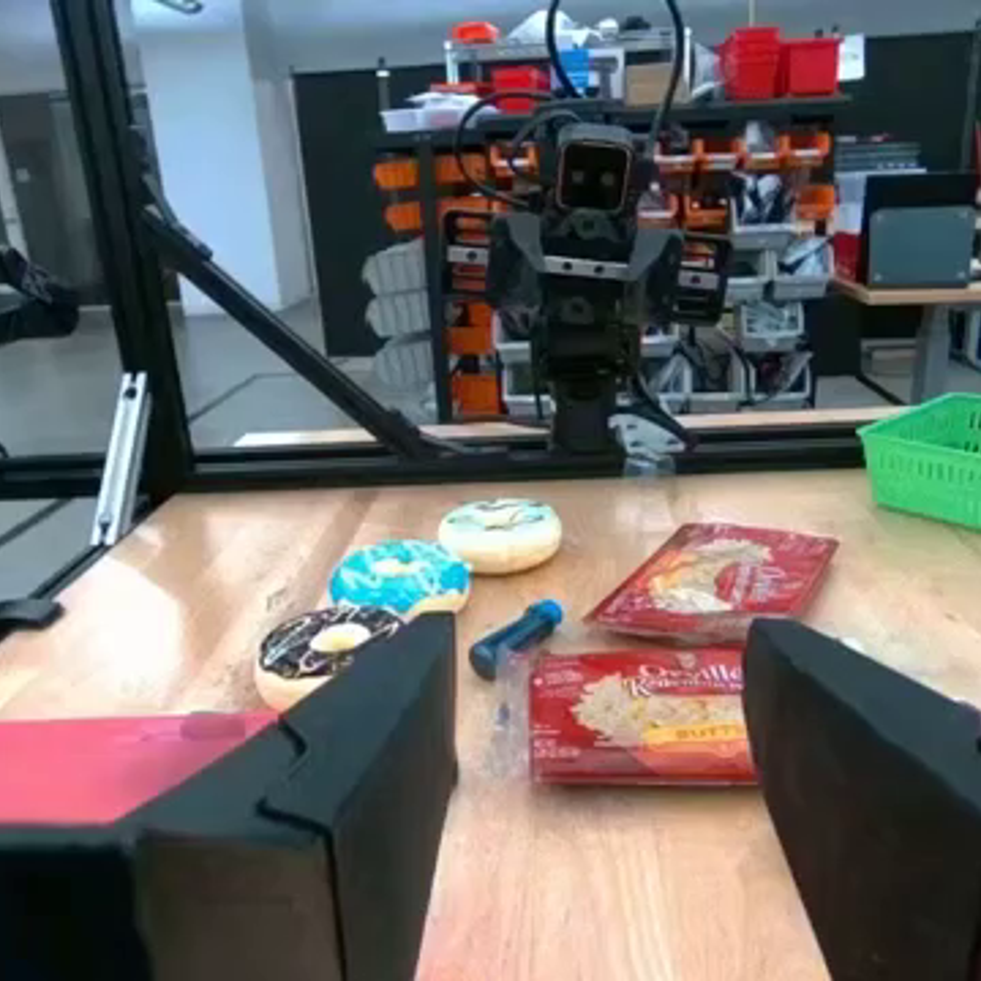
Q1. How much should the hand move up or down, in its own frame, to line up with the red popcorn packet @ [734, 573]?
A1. 173 millimeters down

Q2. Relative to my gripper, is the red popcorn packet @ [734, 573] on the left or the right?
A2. right

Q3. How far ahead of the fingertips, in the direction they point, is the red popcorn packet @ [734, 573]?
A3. about 379 millimeters

